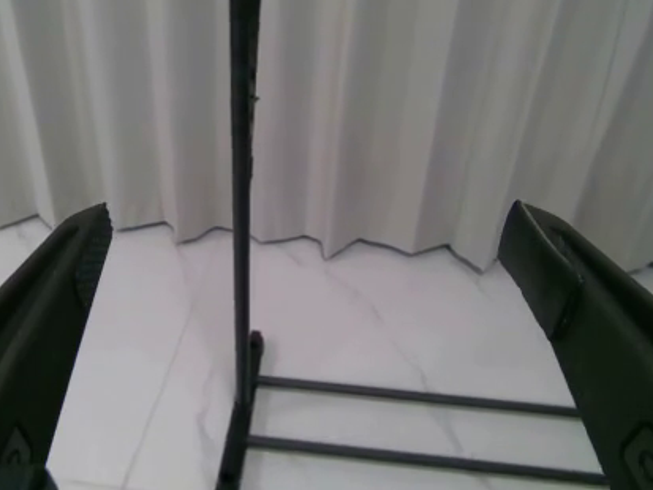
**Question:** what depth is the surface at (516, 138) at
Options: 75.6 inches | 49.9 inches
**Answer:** 49.9 inches

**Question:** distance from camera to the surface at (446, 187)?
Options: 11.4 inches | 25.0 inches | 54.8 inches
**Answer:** 54.8 inches

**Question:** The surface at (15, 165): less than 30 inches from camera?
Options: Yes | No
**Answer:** No

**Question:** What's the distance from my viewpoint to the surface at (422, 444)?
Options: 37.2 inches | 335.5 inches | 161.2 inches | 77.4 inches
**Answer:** 37.2 inches

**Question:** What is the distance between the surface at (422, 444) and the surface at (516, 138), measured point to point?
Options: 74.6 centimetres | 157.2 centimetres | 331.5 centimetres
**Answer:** 74.6 centimetres

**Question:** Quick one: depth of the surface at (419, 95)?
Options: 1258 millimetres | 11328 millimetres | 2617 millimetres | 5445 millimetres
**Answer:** 1258 millimetres

